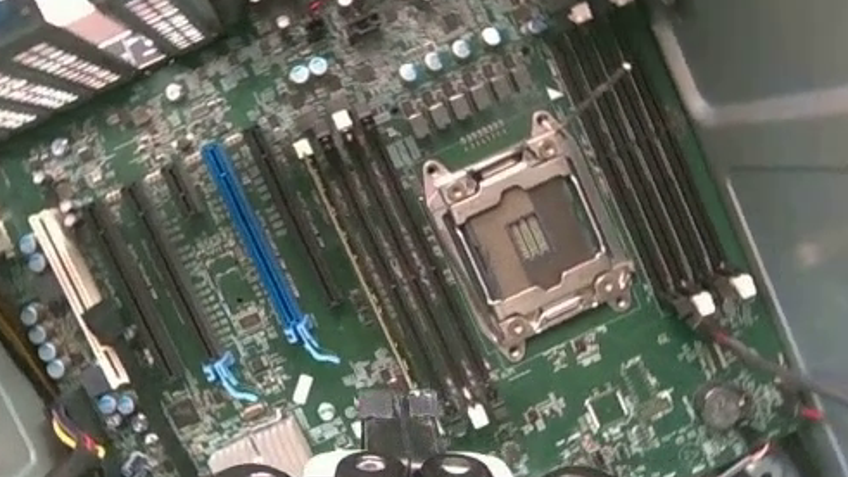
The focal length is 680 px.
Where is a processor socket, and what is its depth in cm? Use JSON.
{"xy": [524, 228], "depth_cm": 32.1}
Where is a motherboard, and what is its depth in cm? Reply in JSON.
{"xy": [429, 180], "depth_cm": 32.0}
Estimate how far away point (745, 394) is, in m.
0.324
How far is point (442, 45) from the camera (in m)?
0.316
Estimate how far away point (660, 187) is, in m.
0.321
